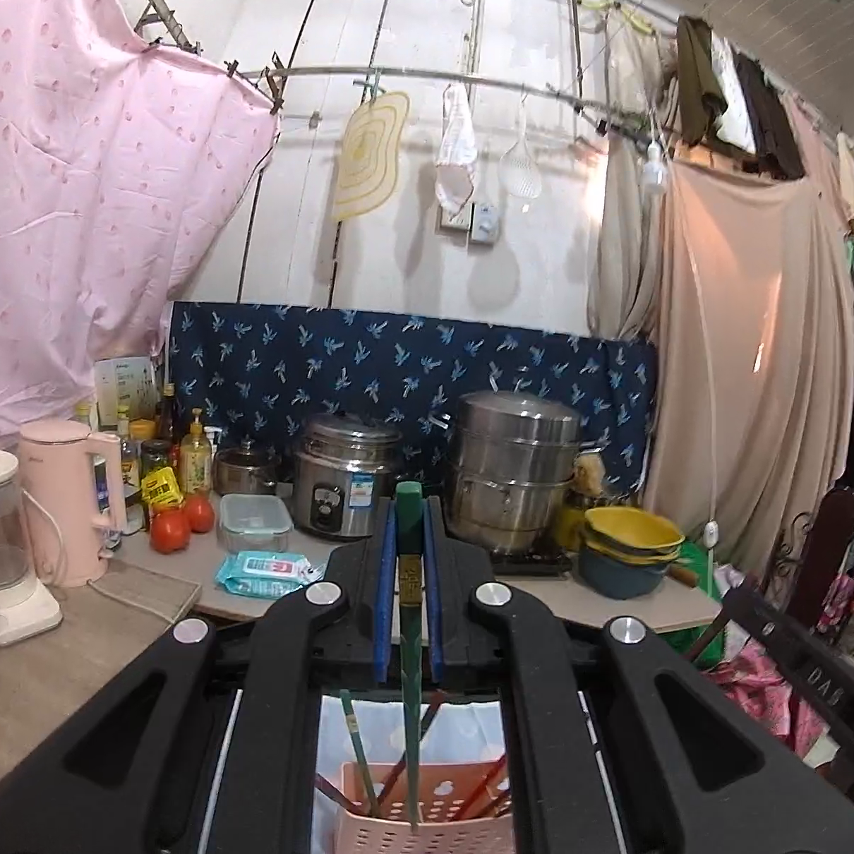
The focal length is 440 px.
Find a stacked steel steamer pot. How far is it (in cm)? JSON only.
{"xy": [518, 473], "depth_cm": 83.5}
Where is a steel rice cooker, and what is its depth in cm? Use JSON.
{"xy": [346, 477], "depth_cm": 89.8}
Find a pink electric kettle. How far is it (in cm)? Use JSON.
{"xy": [70, 502], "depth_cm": 48.6}
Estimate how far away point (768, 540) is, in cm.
96.8
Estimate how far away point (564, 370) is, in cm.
119.4
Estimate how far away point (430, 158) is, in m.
1.221
